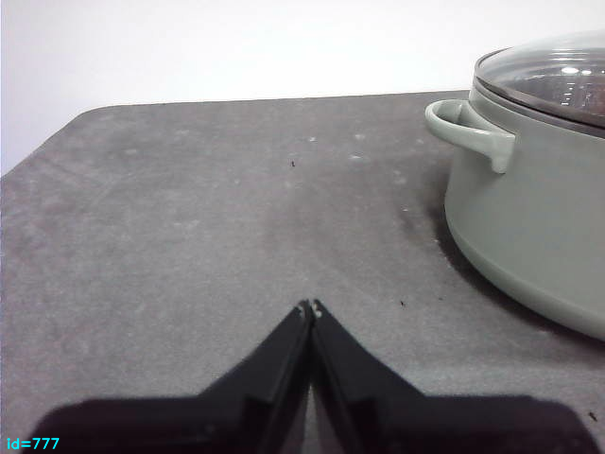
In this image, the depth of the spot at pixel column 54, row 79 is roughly 27.8 inches.
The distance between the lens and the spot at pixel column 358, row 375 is 3.4 inches.
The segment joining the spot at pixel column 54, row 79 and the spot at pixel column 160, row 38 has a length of 7.5 inches.
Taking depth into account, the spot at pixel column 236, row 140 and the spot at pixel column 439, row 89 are 15.7 inches apart.
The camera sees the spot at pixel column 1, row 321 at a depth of 11.8 inches.
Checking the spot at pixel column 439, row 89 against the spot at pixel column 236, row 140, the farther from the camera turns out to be the spot at pixel column 439, row 89.
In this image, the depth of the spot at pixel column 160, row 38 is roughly 27.1 inches.
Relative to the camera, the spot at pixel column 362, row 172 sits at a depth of 19.3 inches.
